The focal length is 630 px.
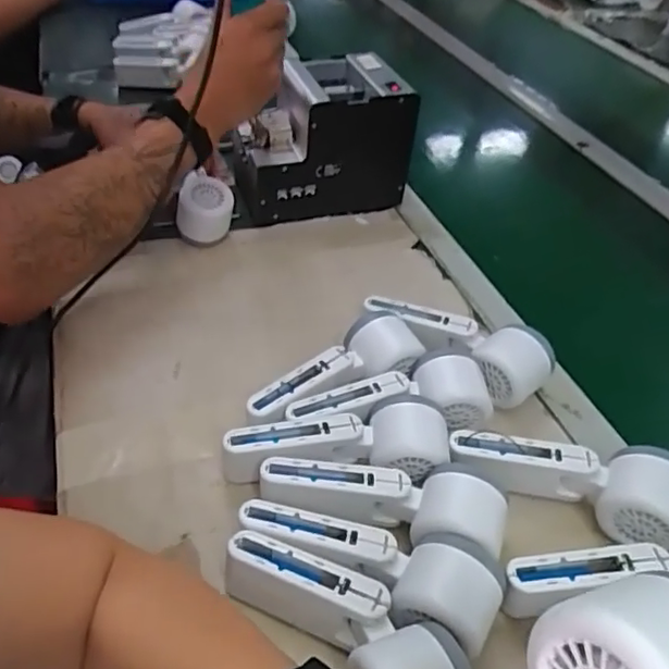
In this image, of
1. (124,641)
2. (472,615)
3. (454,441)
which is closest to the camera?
(124,641)

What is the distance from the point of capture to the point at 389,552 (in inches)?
15.98

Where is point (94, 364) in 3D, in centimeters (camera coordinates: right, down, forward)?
(-20.9, 2.6, 53.4)

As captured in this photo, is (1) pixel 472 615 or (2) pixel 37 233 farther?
(2) pixel 37 233

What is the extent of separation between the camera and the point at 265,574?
38.8cm

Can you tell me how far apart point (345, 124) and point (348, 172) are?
0.06 m

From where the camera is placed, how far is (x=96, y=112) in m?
0.69

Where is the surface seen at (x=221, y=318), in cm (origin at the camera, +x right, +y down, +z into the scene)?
(-11.1, -1.6, 60.8)

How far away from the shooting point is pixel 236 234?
2.270ft

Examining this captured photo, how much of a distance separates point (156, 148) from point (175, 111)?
0.04 meters

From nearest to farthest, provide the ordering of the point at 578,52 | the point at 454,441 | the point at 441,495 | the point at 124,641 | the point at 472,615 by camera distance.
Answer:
the point at 124,641
the point at 472,615
the point at 441,495
the point at 454,441
the point at 578,52

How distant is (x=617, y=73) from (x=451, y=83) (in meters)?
0.51

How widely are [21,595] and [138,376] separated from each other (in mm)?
243

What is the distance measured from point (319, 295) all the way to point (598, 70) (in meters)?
1.26

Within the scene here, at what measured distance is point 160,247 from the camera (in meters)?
0.66

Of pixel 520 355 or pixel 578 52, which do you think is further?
pixel 578 52

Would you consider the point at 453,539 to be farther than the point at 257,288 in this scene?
No

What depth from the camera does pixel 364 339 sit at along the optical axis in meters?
0.54

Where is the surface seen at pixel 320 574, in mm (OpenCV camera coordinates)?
(-9, 147, 392)

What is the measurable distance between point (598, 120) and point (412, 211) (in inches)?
43.12

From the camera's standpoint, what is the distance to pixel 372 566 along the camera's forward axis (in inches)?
15.99

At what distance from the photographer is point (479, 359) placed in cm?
54.0

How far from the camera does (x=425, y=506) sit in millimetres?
435
